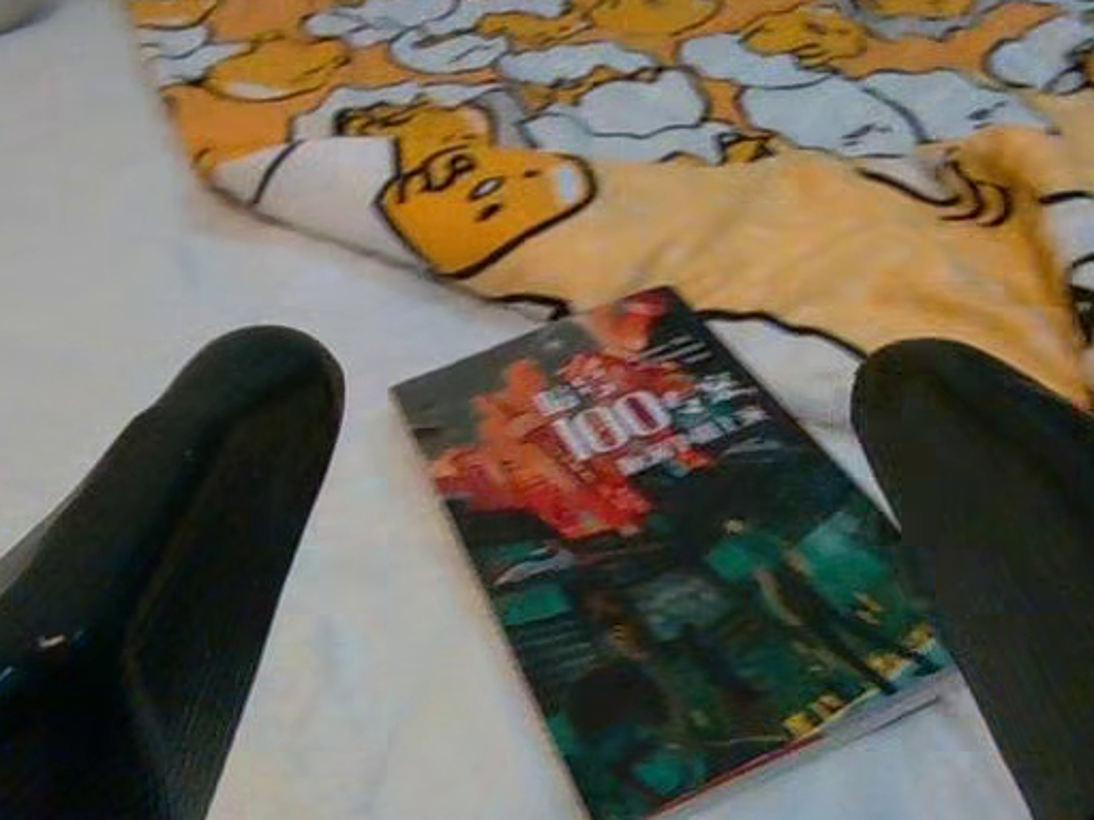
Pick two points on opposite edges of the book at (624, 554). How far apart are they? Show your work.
True size ≈ 13.3 cm
Edge pixels: (496, 614), (829, 461)
Size in pixels = √((829 − 496)² + (614 − 461)²) = 366 px
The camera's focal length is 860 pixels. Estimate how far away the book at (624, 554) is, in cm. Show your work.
Depth = focal length × true size / size in pixels = 860 × 13.3 / 366 = 31.3 cm
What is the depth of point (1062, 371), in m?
0.321
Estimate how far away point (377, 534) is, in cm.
31.6
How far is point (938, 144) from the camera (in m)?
0.546
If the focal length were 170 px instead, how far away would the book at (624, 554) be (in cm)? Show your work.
Depth = focal length × true size / size in pixels = 170 × 13.3 / 366 = 6.2 cm
